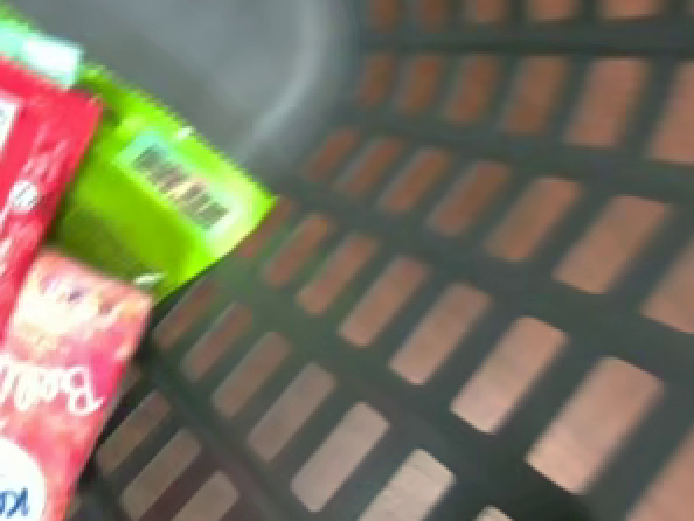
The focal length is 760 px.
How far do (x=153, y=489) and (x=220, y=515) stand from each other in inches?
1.01

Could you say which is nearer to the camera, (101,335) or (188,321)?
(101,335)

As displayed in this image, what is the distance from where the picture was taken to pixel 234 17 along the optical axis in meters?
0.235

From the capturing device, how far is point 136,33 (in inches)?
8.96

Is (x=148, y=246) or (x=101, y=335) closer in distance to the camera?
(x=101, y=335)

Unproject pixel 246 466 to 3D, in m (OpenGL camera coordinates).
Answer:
(-0.023, -0.046, -0.167)

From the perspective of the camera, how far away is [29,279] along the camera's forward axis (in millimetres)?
185

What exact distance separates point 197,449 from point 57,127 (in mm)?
85

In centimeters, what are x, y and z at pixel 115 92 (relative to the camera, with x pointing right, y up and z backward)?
(-6.3, 4.5, -20.7)

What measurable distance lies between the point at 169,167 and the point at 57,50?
0.145ft

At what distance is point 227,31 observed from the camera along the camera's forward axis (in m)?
0.236

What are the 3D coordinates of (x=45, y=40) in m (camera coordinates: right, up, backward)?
(-0.075, 0.054, -0.190)

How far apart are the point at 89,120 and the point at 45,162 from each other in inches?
0.62

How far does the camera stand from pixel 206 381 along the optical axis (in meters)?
0.192

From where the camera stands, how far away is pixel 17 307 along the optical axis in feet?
0.603

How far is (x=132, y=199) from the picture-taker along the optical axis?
217mm

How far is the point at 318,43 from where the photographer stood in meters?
0.238

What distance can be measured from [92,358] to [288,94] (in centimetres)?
10.4

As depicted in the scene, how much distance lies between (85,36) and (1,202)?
0.068 meters

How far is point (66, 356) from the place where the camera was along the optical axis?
188 millimetres
